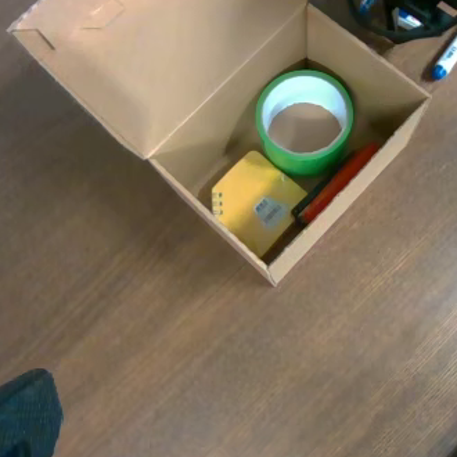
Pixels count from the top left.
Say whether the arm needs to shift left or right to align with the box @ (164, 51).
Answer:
Left, no doubt.
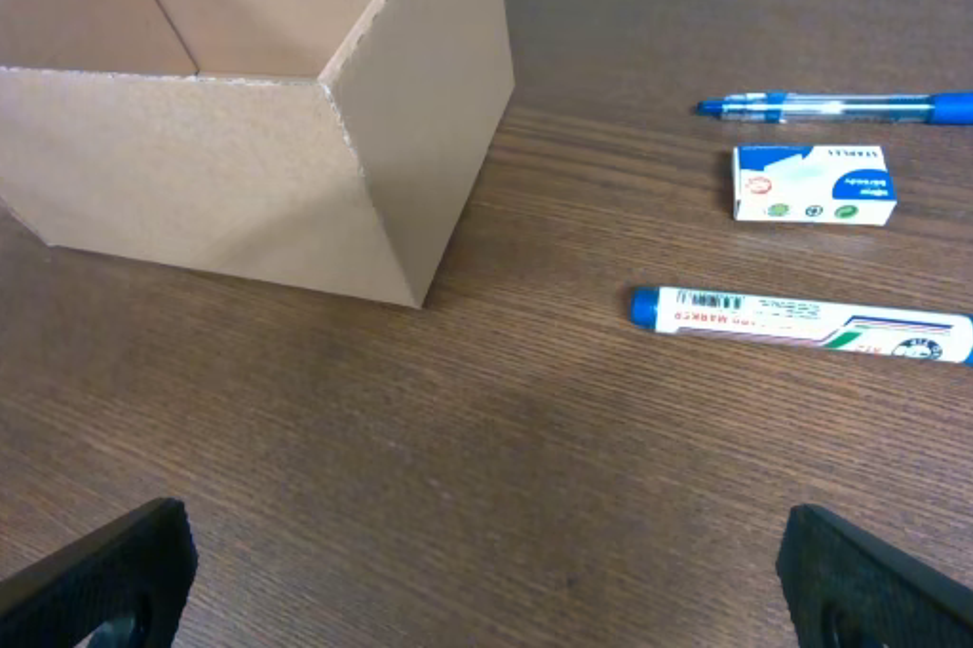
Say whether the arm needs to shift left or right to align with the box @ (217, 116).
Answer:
Left, no doubt.
